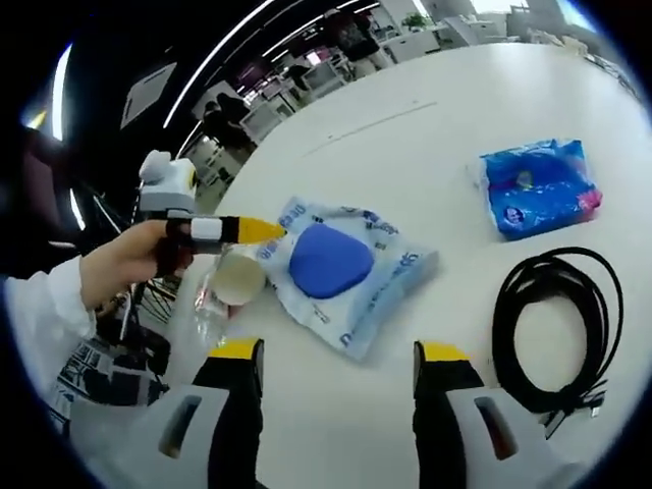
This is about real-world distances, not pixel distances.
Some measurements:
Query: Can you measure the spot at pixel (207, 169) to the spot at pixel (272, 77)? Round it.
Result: approx. 101 inches
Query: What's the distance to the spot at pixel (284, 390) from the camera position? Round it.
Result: approx. 7 inches
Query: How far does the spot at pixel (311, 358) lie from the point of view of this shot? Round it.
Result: approx. 7 inches
